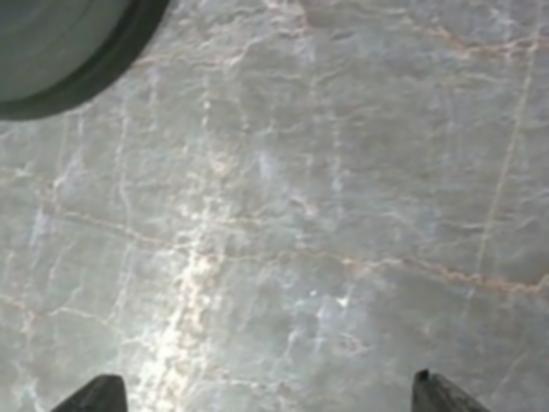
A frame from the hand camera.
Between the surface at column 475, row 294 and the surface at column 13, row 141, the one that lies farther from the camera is the surface at column 13, row 141.
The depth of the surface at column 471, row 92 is 214 millimeters.
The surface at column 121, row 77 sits 243 millimeters from the camera.
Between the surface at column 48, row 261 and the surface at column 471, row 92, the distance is 137 millimeters.
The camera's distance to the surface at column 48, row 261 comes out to 248 millimeters.
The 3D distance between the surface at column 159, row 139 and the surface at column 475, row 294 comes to 102 millimeters.
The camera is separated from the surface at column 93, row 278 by 244 millimeters.
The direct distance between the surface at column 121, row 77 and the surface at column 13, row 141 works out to 42 millimeters.
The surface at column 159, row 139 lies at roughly 239 millimeters from the camera.
